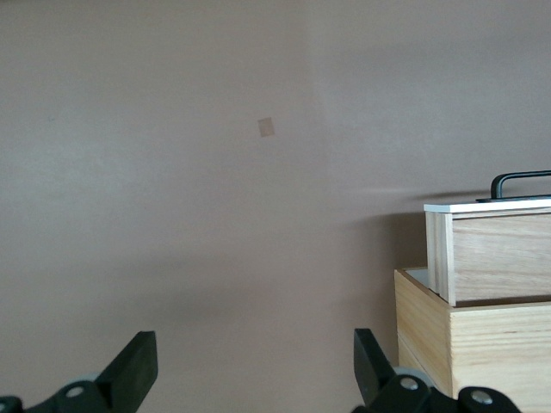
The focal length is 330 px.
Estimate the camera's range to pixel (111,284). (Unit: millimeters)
Around 602 millimeters.
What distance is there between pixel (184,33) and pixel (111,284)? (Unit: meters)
About 0.460 meters apart.
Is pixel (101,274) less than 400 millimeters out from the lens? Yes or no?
no
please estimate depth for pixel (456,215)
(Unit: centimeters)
Estimated at 40.1 centimeters.
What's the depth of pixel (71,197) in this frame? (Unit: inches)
Close to 23.2 inches.
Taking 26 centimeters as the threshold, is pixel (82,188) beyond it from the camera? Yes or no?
yes
